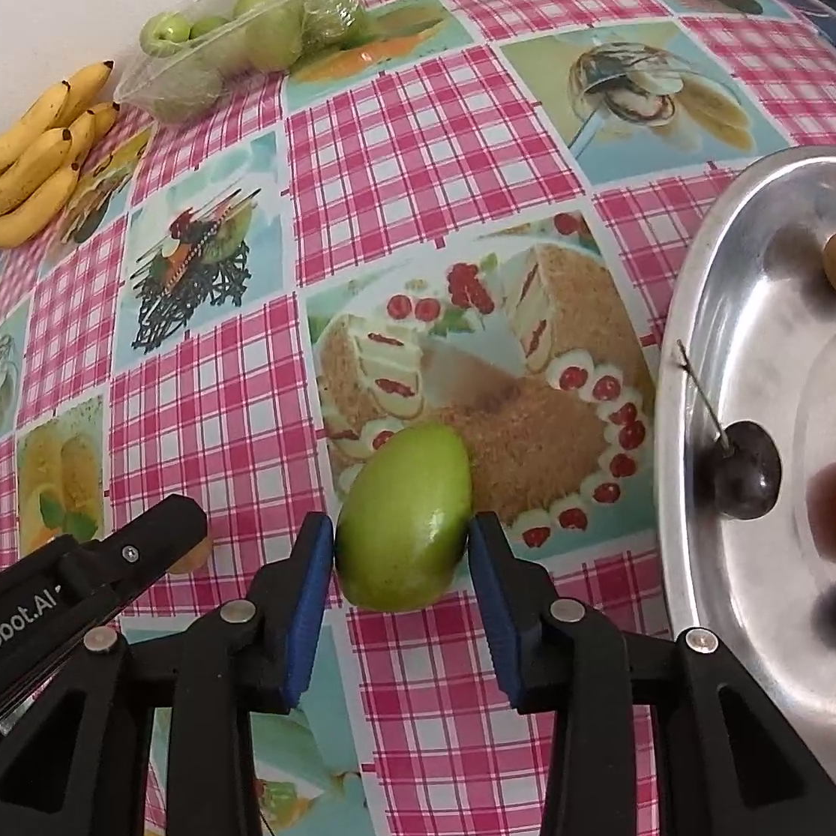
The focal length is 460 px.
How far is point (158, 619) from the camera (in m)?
0.17
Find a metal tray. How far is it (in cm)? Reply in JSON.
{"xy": [725, 573], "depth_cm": 10.5}
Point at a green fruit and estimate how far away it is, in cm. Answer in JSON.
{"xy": [408, 506], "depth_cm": 11.7}
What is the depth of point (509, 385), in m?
0.15
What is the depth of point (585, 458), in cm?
13.3
